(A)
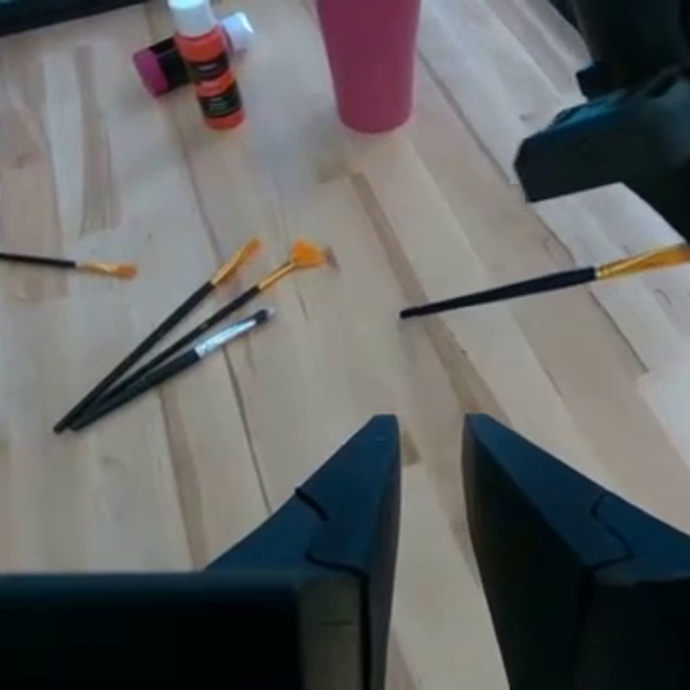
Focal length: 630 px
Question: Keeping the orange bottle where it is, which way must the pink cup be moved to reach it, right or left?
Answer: Left.

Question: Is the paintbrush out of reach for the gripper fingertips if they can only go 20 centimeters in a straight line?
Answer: Yes.

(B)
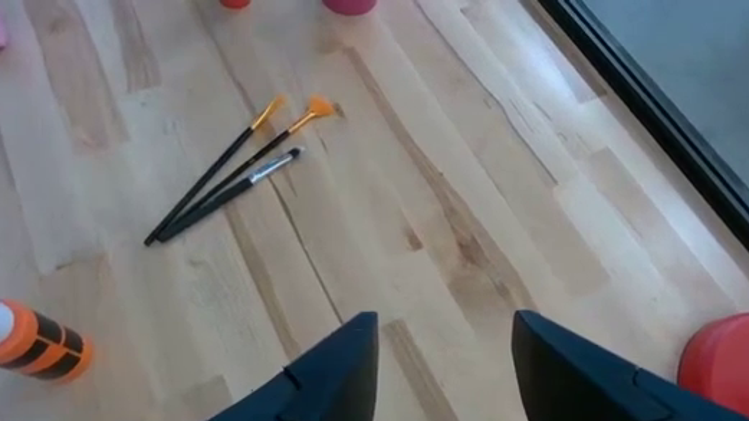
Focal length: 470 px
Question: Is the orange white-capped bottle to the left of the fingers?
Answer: Yes.

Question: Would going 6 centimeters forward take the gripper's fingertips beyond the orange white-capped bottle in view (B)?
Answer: No.

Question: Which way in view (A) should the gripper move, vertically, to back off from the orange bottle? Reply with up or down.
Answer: Down.

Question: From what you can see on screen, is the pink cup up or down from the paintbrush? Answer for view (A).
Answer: Up.

